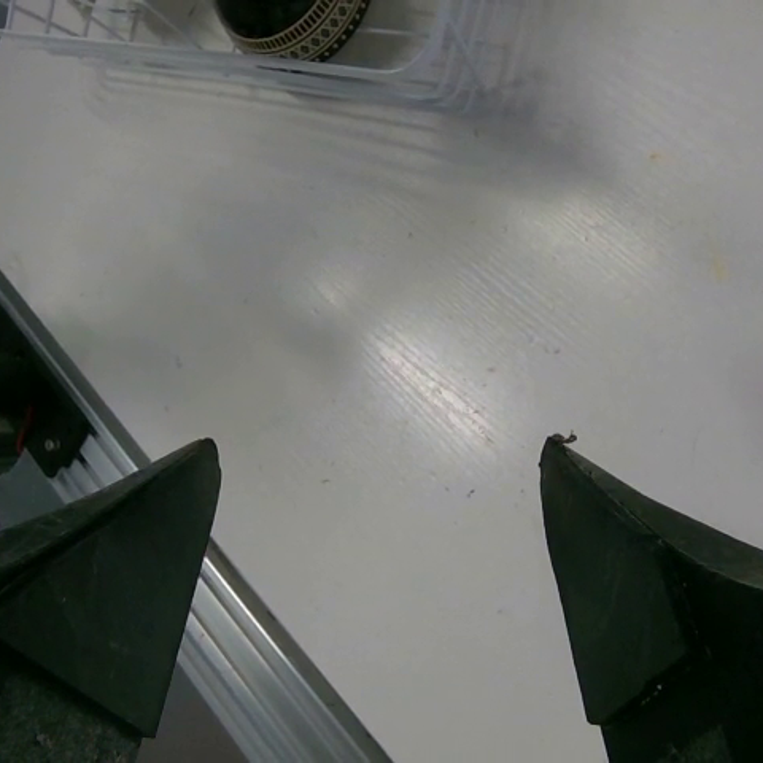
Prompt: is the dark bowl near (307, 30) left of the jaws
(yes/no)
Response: Yes.

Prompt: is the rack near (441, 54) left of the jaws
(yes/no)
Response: No.

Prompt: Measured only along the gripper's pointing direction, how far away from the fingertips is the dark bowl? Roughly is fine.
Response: 332 mm.

